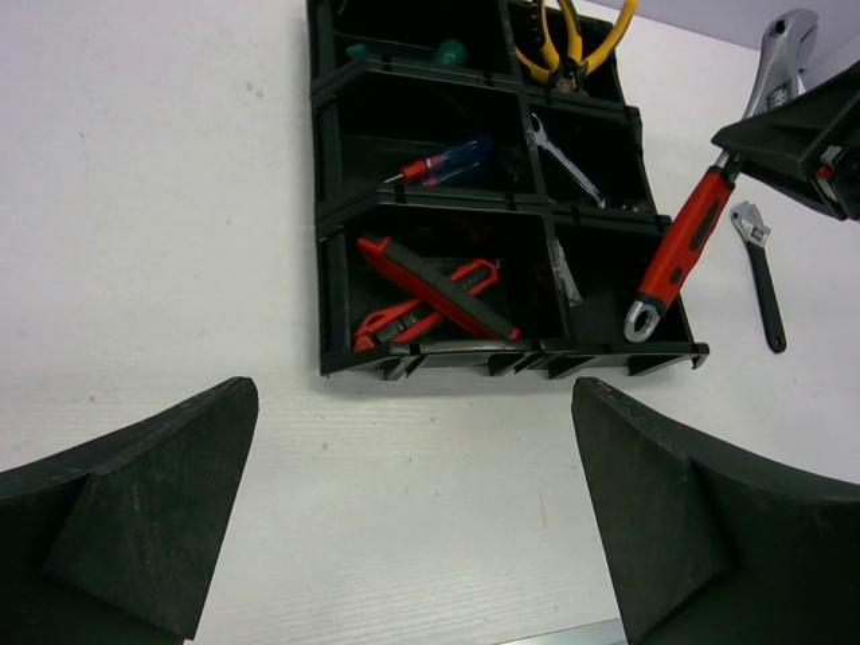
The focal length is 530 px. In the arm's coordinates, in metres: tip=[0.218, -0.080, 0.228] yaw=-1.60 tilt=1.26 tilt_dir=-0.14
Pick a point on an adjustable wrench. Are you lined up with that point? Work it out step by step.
Adjustable wrench: pixel (789, 36)
Where the gripper would land if lowered straight down: (314, 469)
Error right in the picture ≈ 0.273 m
Error up in the picture ≈ 0.272 m
Picture right, in the arm's axes = (cos(yaw), sin(yaw)) = (cos(-1.60), sin(-1.60)) = (-0.029, -1.000)
Picture up, in the arm's axes = (-sin(yaw), cos(yaw)) = (1.000, -0.029)
Move = error right × picture right + error up × picture up = 0.273 × (-0.029, -1.000) + 0.272 × (1.000, -0.029) = (0.264, -0.281) m
Target = tip + move = (0.218, -0.080) + (0.264, -0.281) = (0.482, -0.361) m
Distance to move = √(0.264² + (-0.281)²) = 0.386 m
Lined up (within 0.02 m)? 0.386 ≥ 0.02, so no
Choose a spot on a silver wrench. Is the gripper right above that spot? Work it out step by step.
Silver wrench: pixel (542, 137)
Where the gripper would land if lowered straight down: (314, 469)
Error right in the picture ≈ 0.174 m
Error up in the picture ≈ 0.288 m
Picture right, in the arm's axes = (cos(yaw), sin(yaw)) = (cos(-1.60), sin(-1.60)) = (-0.029, -1.000)
Picture up, in the arm's axes = (-sin(yaw), cos(yaw)) = (1.000, -0.029)
Move = error right × picture right + error up × picture up = 0.174 × (-0.029, -1.000) + 0.288 × (1.000, -0.029) = (0.283, -0.182) m
Target = tip + move = (0.218, -0.080) + (0.283, -0.182) = (0.501, -0.262) m
Distance to move = √(0.283² + (-0.182)²) = 0.336 m
Lined up (within 0.02 m)? 0.336 ≥ 0.02, so no
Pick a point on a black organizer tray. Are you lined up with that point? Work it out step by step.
Black organizer tray: pixel (390, 106)
Where the gripper would land if lowered straight down: (314, 469)
Error right in the picture ≈ 0.036 m
Error up in the picture ≈ 0.295 m
Picture right, in the arm's axes = (cos(yaw), sin(yaw)) = (cos(-1.60), sin(-1.60)) = (-0.029, -1.000)
Picture up, in the arm's axes = (-sin(yaw), cos(yaw)) = (1.000, -0.029)
Move = error right × picture right + error up × picture up = 0.036 × (-0.029, -1.000) + 0.295 × (1.000, -0.029) = (0.294, -0.045) m
Target = tip + move = (0.218, -0.080) + (0.294, -0.045) = (0.512, -0.125) m
Distance to move = √(0.294² + (-0.045)²) = 0.297 m
Lined up (within 0.02 m)? 0.297 ≥ 0.02, so no
